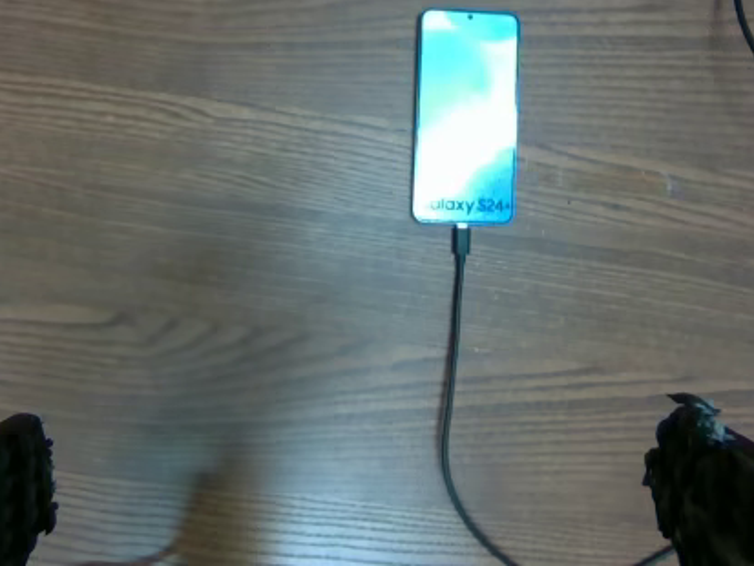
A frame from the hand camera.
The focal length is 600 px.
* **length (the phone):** 155 millimeters
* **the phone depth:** 438 millimeters
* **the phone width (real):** 76 millimeters
